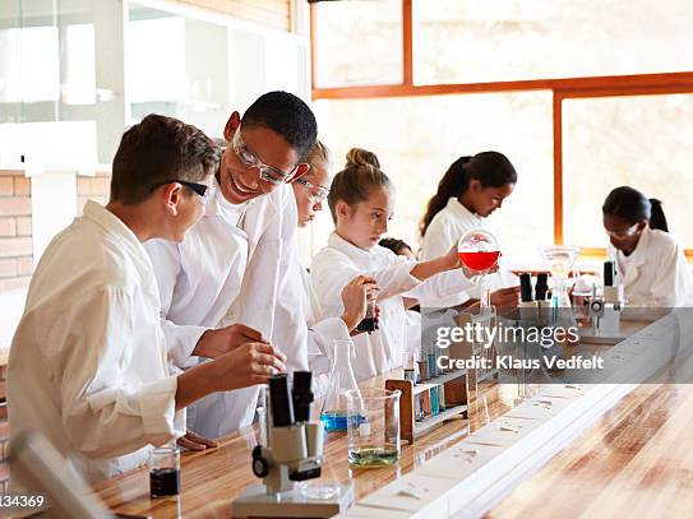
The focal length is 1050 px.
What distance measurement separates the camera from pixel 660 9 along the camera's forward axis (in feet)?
22.5

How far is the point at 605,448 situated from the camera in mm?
2396

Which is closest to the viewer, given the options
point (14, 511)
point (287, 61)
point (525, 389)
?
point (14, 511)

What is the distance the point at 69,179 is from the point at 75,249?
12.1 feet

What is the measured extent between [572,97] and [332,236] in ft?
12.3

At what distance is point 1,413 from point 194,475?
0.95m

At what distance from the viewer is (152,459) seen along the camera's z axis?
6.05ft

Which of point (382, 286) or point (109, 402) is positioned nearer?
point (109, 402)

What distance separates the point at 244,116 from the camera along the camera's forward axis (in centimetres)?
250

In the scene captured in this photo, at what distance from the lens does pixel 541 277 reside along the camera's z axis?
11.2ft

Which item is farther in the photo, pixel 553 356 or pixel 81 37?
pixel 81 37

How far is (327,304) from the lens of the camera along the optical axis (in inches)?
144

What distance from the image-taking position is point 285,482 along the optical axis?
1.72 metres

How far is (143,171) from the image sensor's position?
2.08m

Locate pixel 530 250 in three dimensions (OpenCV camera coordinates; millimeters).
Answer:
(1299, -63, 7448)

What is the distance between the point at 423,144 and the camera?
7.65 meters

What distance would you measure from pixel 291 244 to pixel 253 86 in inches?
145

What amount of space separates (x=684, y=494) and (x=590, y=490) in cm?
18

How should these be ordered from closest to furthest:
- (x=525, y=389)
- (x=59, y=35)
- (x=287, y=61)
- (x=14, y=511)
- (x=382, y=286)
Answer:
(x=14, y=511) < (x=525, y=389) < (x=382, y=286) < (x=59, y=35) < (x=287, y=61)

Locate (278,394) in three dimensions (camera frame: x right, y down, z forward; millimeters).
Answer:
(-105, 210, 1635)

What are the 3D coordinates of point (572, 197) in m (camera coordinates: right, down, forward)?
(1.56, -0.43, 7.29)

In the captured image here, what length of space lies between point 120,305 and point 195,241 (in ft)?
2.57

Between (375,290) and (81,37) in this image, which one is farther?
(81,37)
